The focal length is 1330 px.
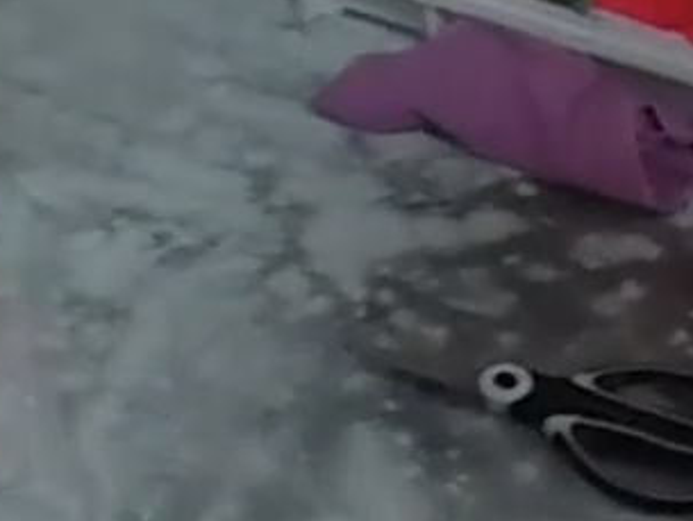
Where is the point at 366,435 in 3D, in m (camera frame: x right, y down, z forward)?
(0.009, 0.080, 0.609)

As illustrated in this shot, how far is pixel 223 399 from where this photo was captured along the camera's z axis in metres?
0.627

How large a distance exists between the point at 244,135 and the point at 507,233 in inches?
7.50

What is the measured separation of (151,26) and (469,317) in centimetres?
38.3

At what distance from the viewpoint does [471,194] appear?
0.765 m

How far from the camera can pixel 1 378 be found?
622 mm

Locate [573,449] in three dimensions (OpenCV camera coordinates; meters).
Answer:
(0.103, 0.086, 0.595)

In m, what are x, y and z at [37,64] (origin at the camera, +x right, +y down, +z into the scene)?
(-0.203, -0.129, 0.910)

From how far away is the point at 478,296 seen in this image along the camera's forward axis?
0.692m

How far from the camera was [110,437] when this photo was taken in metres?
0.639

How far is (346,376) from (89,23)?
1.346 ft

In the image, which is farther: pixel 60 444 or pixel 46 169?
pixel 46 169

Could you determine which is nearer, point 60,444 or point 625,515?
point 625,515

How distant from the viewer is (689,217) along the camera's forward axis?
2.443 feet

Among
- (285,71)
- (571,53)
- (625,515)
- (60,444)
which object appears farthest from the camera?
(285,71)

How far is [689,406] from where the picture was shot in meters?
0.607

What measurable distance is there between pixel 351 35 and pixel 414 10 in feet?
0.158

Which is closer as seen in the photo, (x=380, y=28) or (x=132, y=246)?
(x=132, y=246)

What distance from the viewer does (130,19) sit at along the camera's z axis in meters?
0.957

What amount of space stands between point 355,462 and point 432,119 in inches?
11.04

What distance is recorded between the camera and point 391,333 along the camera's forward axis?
0.671m

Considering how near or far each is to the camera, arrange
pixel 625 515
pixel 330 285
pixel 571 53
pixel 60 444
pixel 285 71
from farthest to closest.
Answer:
pixel 285 71 > pixel 571 53 > pixel 330 285 > pixel 60 444 > pixel 625 515

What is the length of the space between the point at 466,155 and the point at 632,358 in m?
0.190
